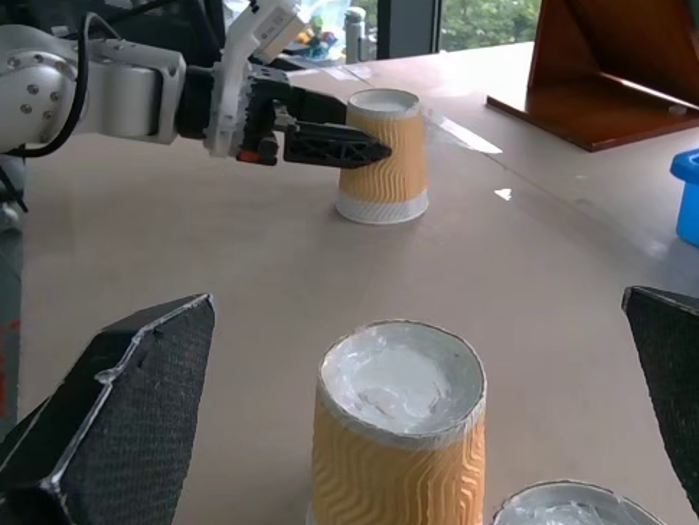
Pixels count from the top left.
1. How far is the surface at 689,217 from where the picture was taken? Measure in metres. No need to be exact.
0.40 m, roughly.
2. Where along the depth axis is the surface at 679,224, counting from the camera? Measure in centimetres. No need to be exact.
The camera is 42 cm from the surface at 679,224.
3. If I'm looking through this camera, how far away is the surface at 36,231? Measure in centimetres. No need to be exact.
Close to 42 cm.
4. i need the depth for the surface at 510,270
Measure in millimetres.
About 386 mm from the camera.
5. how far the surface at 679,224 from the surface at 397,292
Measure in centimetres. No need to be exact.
It comes to 23 cm.
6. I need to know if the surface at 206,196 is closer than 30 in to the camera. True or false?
true
